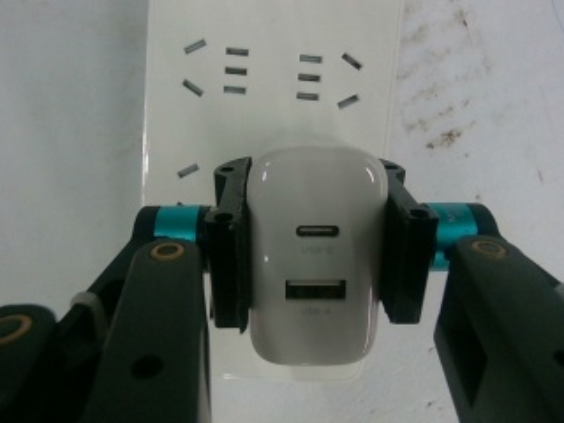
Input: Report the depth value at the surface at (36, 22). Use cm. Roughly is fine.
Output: about 15 centimeters
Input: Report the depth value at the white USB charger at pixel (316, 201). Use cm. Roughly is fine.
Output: about 9 centimeters
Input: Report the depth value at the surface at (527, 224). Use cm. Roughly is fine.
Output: about 18 centimeters
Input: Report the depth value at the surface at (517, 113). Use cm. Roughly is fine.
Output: about 17 centimeters
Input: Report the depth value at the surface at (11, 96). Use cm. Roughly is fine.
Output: about 15 centimeters
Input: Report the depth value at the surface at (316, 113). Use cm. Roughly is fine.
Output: about 13 centimeters
